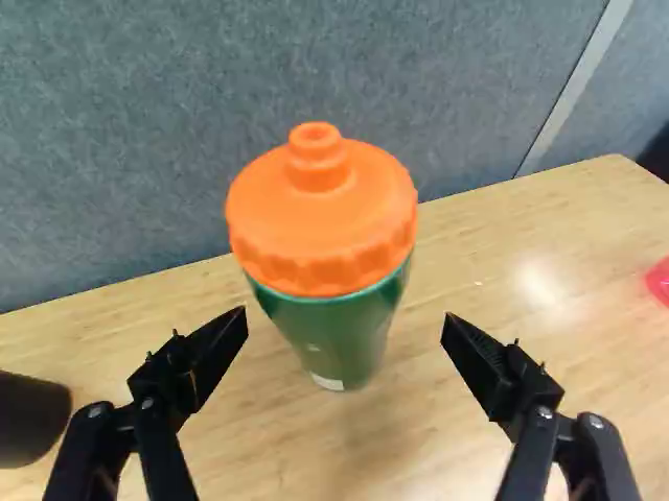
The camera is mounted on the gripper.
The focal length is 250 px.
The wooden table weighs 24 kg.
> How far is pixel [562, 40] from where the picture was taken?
26.9 cm
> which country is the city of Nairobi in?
Nairobi is in Kenya.
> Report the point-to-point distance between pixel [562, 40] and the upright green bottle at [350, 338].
40.8 cm
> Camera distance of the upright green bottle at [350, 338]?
11.1 cm
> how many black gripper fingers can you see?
Two fingers.
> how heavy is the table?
24 kg
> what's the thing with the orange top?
It's a green bottle with an orange screw-on lid.
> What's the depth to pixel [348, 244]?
7.1 cm
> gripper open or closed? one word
Open
